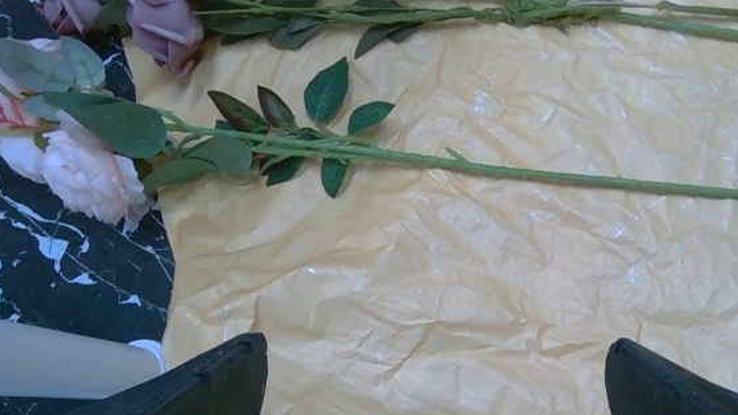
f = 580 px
Input: Sideways move to line up with the dusty-pink rose at (x=168, y=32), please. Measure in centimeters. Answer in JSON. Use signs: + is right.
Output: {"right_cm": -15.1}
Input: tcp to the green leaf at (x=325, y=95) along the approach axis, how far
Measure in centimeters. Answer in JSON.
Output: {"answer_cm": 22.7}
Input: If the gripper moves 40cm in the direction it points, is it still short of the dusty-pink rose at (x=168, y=32), or not? Answer in JSON.
Output: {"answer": false}
Input: how far is the green leaf at (x=325, y=95) off the gripper centerline, left or right in centimeters? Answer in JSON. Positive means right.
Output: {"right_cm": -6.8}
